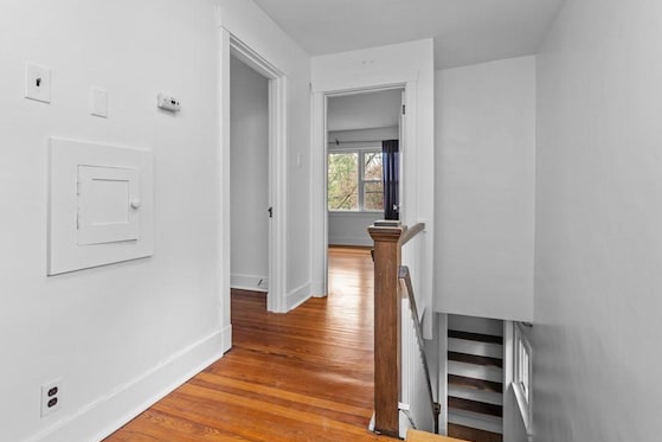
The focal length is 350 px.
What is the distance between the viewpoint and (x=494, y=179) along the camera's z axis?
380 centimetres

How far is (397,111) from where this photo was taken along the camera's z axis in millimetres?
5961

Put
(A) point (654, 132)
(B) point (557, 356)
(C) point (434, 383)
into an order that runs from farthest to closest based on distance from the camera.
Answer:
1. (C) point (434, 383)
2. (B) point (557, 356)
3. (A) point (654, 132)

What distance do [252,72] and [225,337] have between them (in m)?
2.63

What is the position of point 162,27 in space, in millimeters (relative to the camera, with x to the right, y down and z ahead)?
(-836, -960, 1702)

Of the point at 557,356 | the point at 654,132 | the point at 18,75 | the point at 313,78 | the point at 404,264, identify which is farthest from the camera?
the point at 313,78

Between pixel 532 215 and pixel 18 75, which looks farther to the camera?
pixel 532 215

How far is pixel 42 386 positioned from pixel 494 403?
17.3 ft

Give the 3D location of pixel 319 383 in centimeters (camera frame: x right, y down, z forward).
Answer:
(-7, 87, 194)

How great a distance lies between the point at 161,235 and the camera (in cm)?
175

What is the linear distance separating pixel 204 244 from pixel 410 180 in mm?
1958

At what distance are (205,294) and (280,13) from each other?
82.9 inches

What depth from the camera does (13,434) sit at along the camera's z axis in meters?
1.18

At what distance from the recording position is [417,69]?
3143 mm

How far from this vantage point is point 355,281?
4.35 meters

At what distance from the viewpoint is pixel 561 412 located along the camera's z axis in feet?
8.95

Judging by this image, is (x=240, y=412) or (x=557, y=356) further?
(x=557, y=356)

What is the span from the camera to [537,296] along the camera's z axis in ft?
11.8

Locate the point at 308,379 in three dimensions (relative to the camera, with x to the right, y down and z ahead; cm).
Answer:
(-13, 87, 197)

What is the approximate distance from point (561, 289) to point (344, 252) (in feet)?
13.8

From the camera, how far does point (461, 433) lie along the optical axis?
5020 mm

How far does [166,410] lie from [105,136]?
127 cm

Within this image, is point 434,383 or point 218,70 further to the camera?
point 434,383
